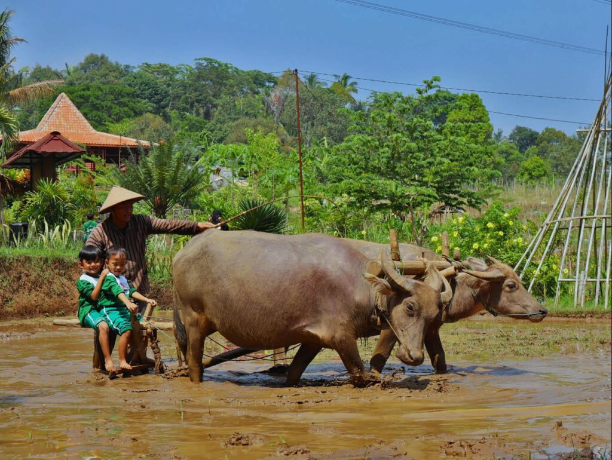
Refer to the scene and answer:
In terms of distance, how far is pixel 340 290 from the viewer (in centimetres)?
665

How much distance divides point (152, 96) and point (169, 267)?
6142 cm

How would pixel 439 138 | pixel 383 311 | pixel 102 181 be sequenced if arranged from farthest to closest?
pixel 102 181, pixel 439 138, pixel 383 311

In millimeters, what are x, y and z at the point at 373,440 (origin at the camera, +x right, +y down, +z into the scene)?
(438, 1373, 4988)

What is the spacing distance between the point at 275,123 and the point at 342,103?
5179mm

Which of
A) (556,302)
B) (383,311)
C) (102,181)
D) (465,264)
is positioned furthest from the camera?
(102,181)

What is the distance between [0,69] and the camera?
2209cm

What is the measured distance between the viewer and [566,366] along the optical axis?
309 inches

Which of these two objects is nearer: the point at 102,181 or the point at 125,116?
the point at 102,181

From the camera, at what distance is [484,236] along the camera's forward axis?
1432 cm

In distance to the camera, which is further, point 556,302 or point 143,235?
point 556,302

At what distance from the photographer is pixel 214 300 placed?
6.95 meters

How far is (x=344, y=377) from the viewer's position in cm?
758

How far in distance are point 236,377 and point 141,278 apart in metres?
1.40

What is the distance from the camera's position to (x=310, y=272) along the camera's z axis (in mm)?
6668

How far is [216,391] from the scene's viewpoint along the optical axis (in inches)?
275

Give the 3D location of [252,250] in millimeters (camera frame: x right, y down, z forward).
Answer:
(-484, 187, 6926)

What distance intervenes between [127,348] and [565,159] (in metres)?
38.7

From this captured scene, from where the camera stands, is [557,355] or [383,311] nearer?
[383,311]

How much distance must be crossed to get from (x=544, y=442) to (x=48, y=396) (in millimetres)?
4159

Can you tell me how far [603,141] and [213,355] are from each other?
8.18m

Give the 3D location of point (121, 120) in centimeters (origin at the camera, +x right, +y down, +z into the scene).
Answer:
(-1386, -824, 5750)

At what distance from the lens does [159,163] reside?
17.3m
